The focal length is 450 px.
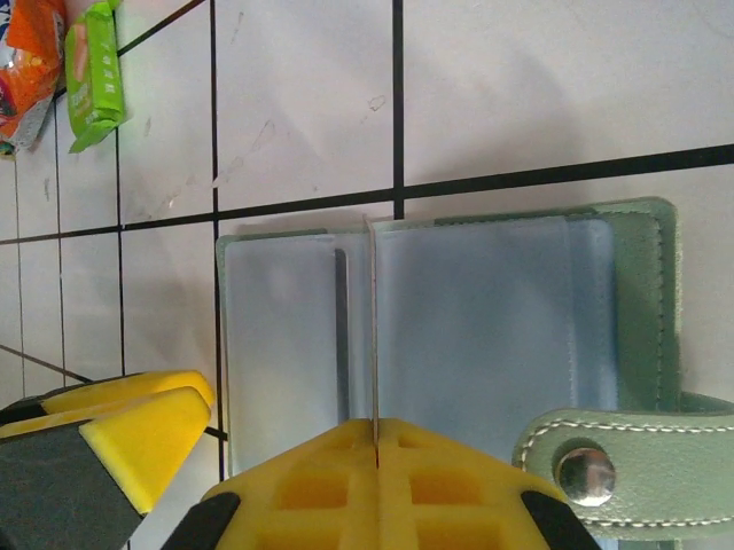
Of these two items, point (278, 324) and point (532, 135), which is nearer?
point (532, 135)

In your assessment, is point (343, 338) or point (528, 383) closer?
point (528, 383)

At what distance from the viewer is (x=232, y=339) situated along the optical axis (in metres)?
0.185

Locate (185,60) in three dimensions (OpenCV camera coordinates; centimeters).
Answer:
(-8.7, -10.5, 21.5)

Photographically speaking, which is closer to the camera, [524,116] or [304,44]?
[524,116]

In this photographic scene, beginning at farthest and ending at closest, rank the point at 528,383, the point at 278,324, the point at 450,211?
the point at 278,324
the point at 450,211
the point at 528,383

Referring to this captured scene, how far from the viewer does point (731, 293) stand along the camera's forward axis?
0.091 metres

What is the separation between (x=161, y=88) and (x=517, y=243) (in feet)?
0.676

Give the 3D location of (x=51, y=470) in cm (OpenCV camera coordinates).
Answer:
(-9.2, 5.6, 13.1)

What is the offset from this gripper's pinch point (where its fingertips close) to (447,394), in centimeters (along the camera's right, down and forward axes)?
(2.0, -0.3, 2.9)

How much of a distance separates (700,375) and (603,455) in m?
0.037

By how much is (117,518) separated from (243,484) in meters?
0.100

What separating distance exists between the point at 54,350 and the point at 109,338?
0.340ft

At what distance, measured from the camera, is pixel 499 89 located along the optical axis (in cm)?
12.0

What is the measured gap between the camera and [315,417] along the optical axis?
15.2 centimetres

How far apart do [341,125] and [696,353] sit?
0.120 m

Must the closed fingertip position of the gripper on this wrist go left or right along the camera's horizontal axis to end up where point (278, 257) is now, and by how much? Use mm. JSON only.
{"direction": "left", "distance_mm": 34}

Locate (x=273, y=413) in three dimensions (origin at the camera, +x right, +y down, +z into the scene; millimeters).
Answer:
(-34, 49, 167)

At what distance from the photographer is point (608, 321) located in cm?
9.8

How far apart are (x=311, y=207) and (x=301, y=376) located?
60 millimetres

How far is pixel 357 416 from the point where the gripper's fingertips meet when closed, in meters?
0.050

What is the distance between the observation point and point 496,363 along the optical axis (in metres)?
0.113

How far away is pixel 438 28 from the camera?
0.131 meters

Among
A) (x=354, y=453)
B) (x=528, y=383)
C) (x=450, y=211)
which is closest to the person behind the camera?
(x=354, y=453)

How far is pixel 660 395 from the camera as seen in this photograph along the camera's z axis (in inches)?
3.81

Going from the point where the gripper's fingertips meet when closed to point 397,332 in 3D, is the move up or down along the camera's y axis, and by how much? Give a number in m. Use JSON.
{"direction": "up", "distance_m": 0.019}

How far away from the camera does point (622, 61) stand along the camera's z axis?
10.2 centimetres
